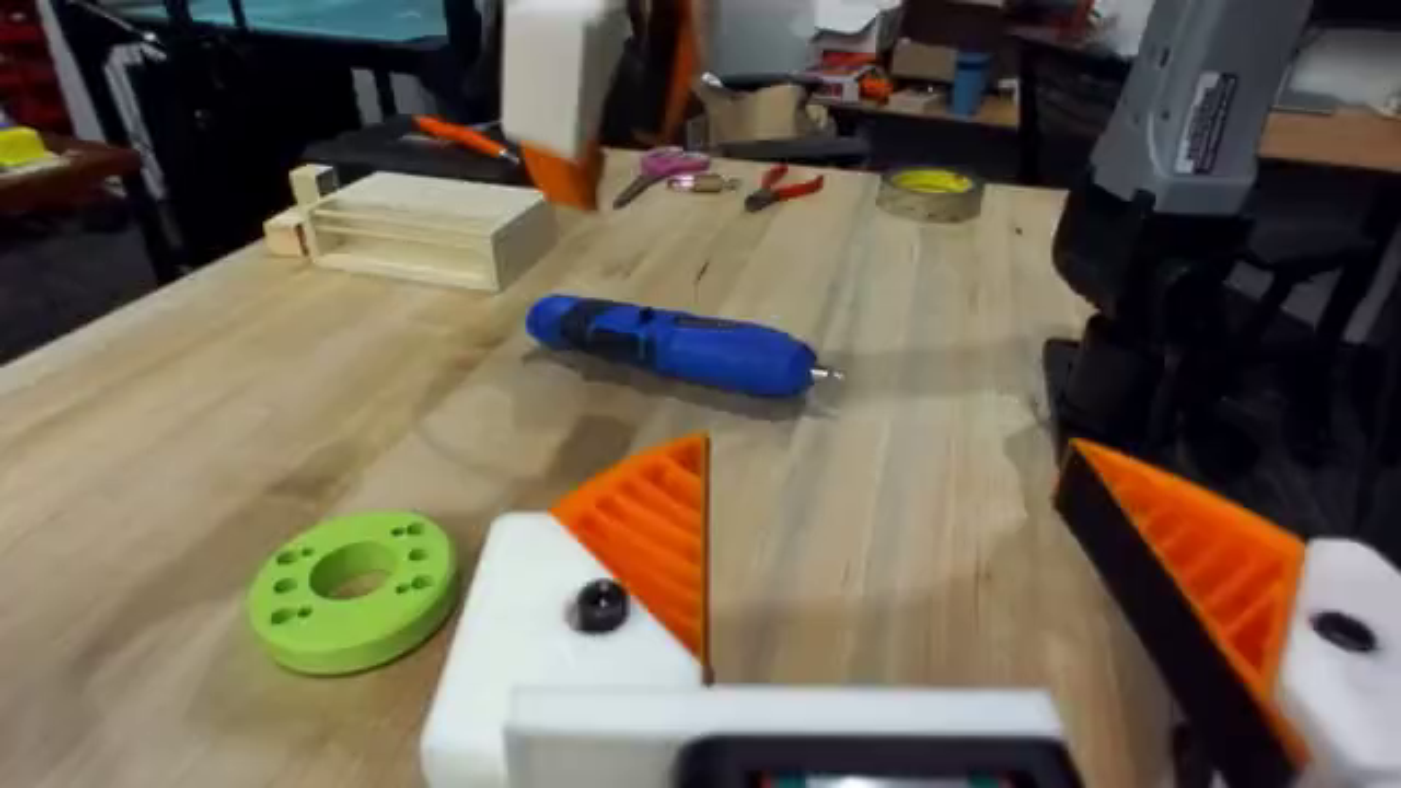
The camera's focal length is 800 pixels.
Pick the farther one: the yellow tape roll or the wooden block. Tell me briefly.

My answer is the yellow tape roll.

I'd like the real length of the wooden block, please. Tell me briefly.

Roughly 21.1 centimeters.

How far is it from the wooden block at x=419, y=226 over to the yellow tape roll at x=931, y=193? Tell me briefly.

Around 48.7 centimeters.

